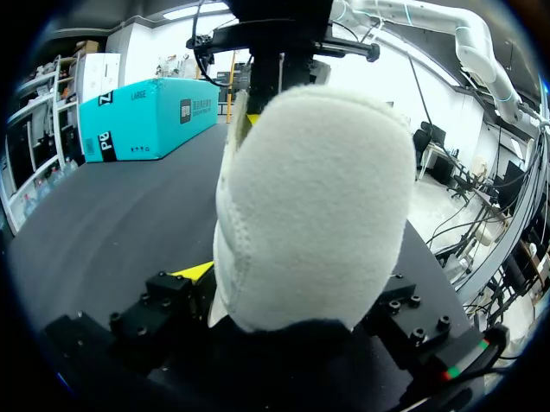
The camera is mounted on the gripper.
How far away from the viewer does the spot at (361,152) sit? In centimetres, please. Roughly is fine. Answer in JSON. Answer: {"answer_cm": 4}
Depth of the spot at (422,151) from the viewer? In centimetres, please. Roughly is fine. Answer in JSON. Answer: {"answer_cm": 216}
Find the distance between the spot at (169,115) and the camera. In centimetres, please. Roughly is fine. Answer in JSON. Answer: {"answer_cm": 28}
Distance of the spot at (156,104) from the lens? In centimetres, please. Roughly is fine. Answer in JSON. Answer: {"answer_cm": 23}
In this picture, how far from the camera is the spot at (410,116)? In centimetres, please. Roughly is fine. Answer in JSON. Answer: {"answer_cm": 248}
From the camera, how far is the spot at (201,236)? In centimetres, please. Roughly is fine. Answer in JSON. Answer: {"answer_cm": 15}
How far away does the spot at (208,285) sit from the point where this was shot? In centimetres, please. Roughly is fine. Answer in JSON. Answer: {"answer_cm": 9}
